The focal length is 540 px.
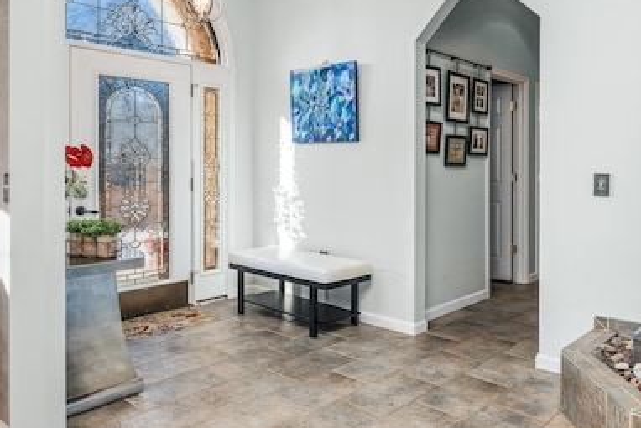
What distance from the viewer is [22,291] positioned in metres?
2.35

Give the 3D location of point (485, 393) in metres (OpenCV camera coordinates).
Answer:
(0.92, 0.98, 2.96)

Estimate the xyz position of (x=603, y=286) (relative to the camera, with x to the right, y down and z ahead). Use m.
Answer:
(1.61, 0.41, 2.93)

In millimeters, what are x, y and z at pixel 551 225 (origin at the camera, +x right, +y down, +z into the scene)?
(1408, 73, 3146)

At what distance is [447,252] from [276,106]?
207 cm

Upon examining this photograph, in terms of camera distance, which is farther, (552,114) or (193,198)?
(193,198)

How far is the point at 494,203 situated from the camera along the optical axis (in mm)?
5478

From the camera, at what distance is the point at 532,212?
550cm

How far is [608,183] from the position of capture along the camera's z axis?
112 inches

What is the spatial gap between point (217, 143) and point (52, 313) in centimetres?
289

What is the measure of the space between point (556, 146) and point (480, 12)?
6.61 ft

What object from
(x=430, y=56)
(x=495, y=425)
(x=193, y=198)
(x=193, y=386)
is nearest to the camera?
(x=495, y=425)

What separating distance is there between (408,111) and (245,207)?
2.05 meters

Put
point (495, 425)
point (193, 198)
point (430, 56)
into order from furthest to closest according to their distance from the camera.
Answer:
point (193, 198), point (430, 56), point (495, 425)

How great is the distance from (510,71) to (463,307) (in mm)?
2338

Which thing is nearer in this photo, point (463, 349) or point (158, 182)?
point (463, 349)

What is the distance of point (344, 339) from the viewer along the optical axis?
156 inches

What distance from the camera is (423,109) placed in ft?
12.9

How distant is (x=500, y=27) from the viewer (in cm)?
483

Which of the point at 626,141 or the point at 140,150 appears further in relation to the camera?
the point at 140,150

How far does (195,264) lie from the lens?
16.4 ft

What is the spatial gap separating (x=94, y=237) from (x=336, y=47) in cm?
239

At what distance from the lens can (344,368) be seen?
343 centimetres
